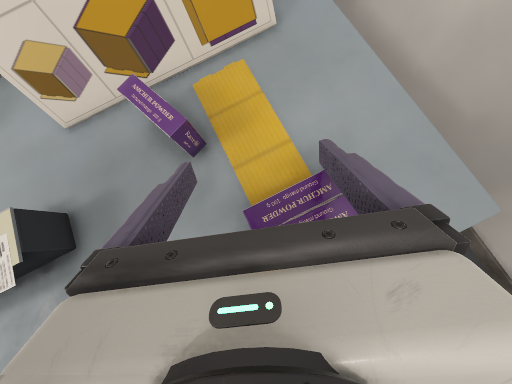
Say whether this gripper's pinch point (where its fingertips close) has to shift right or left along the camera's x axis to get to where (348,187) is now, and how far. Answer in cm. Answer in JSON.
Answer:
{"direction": "right", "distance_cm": 6.5}

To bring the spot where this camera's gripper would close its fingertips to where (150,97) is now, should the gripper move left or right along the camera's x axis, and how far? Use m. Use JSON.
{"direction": "left", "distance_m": 0.141}

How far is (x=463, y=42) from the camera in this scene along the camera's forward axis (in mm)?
341

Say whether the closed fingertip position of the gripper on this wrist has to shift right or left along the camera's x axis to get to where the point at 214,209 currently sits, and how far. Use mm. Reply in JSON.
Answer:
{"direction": "left", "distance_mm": 62}

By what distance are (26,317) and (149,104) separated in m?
0.37

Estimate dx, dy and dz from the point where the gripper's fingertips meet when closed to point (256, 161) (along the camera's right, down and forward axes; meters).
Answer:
(0.002, -0.017, 0.105)

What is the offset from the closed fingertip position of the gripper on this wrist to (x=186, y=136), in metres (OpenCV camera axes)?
(-0.095, -0.046, 0.072)

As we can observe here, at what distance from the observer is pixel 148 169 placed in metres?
0.33

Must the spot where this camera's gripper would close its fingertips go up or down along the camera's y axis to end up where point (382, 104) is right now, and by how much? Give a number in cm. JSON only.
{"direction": "up", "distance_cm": 10.4}

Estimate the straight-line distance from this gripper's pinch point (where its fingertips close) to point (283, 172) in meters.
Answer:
0.10

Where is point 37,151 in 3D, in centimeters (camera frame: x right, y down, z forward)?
(-39.4, -7.3, 36.3)

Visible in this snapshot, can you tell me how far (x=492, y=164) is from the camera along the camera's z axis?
0.39 m

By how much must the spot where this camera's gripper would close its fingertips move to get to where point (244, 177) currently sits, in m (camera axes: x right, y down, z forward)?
(-0.017, 0.008, 0.102)

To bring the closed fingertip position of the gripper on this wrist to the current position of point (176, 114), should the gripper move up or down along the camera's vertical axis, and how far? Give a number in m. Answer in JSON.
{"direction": "up", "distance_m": 0.070}

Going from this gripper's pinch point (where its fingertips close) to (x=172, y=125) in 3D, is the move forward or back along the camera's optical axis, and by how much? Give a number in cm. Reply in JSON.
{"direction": "forward", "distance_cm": 5.1}

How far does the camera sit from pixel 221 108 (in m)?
0.34

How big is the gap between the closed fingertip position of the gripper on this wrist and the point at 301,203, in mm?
67

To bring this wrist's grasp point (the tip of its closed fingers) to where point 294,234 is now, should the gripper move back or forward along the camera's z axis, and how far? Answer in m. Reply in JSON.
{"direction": "back", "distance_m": 0.132}

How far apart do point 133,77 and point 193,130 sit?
0.11 m
